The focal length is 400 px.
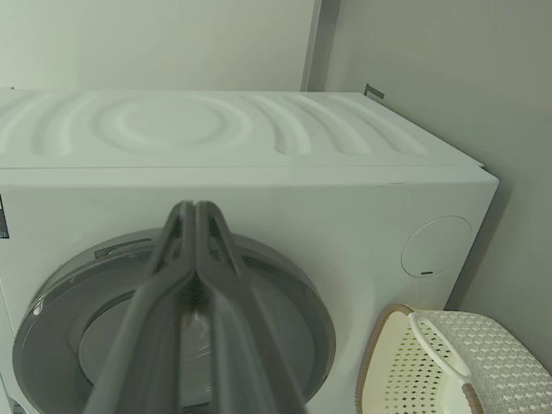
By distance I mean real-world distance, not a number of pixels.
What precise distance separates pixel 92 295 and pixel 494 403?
0.49 meters

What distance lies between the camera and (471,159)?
0.66m

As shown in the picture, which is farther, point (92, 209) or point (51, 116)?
point (51, 116)

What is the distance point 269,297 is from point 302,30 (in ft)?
2.67

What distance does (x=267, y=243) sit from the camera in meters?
0.56

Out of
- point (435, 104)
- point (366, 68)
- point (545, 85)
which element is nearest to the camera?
point (545, 85)

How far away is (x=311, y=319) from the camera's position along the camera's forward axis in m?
0.57

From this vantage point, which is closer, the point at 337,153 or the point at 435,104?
the point at 337,153

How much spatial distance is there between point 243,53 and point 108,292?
2.602 ft

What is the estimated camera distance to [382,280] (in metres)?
0.64

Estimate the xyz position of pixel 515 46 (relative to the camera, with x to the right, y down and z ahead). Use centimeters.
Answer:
(33.0, -22.7, 63.1)

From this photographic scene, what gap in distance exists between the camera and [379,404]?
737mm

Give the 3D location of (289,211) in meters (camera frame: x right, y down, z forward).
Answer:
(0.016, 0.006, 0.539)

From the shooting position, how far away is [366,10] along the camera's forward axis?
100.0cm

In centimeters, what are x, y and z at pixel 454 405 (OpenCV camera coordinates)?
(28.6, 32.6, 71.1)

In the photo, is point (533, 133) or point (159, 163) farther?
point (533, 133)

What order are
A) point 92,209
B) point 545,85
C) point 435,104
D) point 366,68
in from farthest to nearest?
1. point 366,68
2. point 435,104
3. point 545,85
4. point 92,209

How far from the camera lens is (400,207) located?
22.99 inches

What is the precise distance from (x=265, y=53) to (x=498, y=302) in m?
0.79

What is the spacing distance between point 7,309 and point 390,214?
555 millimetres

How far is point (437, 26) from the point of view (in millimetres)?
776

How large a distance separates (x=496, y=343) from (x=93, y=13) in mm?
1048

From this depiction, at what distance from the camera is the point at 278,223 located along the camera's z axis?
1.782 feet
